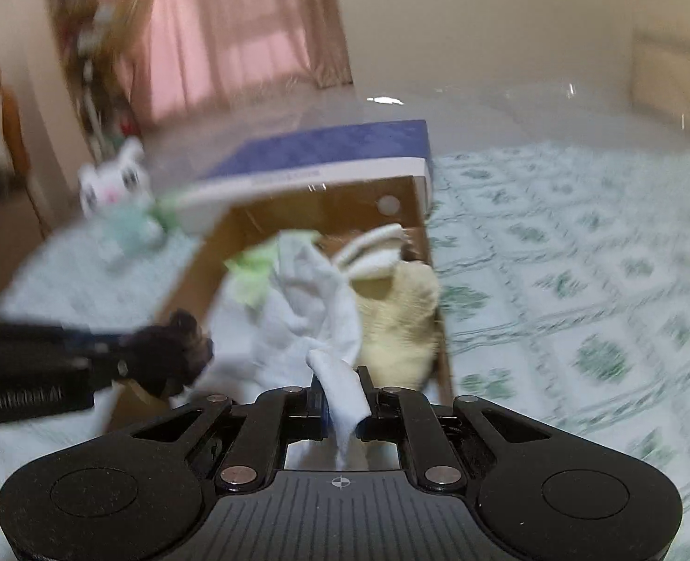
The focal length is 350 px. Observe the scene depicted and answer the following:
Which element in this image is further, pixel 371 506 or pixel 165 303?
pixel 165 303

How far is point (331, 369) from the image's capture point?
0.378 feet

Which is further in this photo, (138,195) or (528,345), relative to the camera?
(138,195)

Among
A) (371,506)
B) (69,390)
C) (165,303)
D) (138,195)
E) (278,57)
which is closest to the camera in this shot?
(371,506)

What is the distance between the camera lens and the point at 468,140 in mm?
604

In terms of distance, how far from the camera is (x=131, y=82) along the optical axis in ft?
5.339

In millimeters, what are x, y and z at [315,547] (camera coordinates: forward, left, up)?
(43, 5, -41)

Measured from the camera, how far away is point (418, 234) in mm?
374

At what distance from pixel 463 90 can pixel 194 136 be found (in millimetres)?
1077

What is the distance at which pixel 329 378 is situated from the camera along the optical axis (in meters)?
0.112

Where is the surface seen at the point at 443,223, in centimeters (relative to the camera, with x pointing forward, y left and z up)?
(38.2, -11.2, 6.5)

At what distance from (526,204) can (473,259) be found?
0.458 ft

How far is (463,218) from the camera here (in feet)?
1.256

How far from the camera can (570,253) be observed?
301 mm

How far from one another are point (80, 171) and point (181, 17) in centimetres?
105.2

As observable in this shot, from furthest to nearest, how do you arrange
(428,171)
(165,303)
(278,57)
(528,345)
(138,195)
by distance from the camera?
(278,57)
(138,195)
(428,171)
(165,303)
(528,345)

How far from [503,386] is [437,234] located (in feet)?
0.632

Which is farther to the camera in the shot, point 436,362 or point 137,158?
point 137,158

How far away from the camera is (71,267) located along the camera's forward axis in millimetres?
513

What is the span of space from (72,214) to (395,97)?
1.630 metres

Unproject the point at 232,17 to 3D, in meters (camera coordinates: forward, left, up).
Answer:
(1.468, 0.622, 1.476)

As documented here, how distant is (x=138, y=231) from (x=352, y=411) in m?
0.496

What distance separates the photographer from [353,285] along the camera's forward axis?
24.8cm
